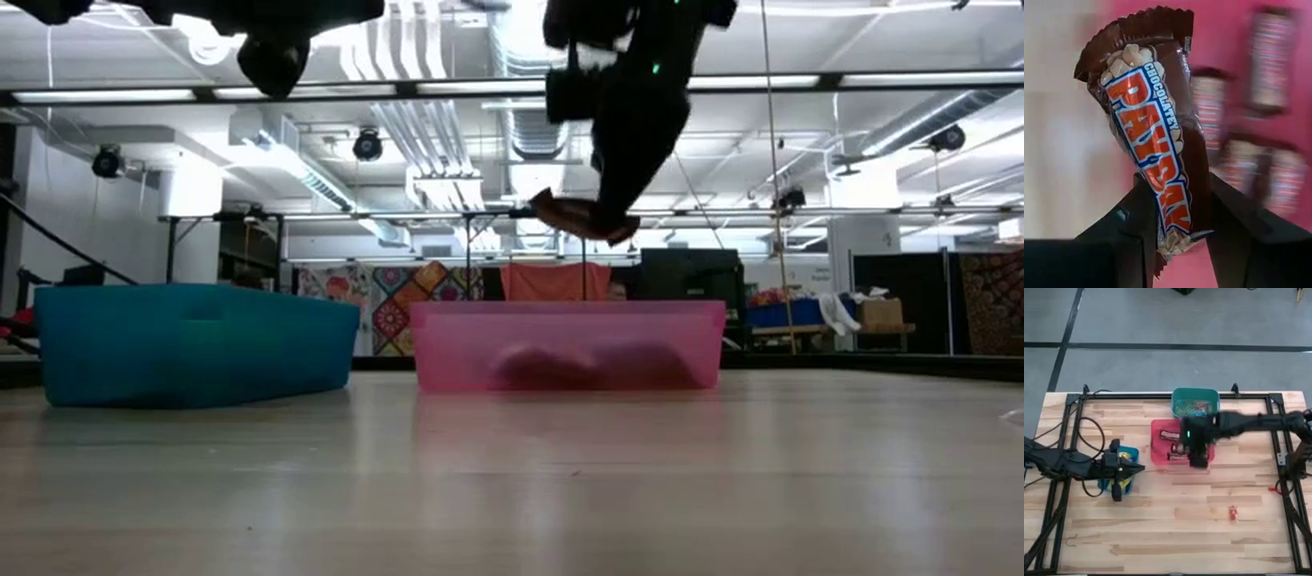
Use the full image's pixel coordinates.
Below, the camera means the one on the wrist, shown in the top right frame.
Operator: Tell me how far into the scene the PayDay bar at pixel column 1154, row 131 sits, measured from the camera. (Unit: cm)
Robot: It's roughly 8.0 cm from the lens.
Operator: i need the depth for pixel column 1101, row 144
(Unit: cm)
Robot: 23.1 cm or so.
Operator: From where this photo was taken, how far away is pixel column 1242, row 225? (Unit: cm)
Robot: Looks like 6.7 cm.
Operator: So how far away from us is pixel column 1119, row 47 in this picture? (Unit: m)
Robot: Maybe 0.082 m.
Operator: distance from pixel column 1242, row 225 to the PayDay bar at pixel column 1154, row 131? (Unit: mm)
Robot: I get 36 mm.
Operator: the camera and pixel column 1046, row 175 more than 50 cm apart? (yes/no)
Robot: No
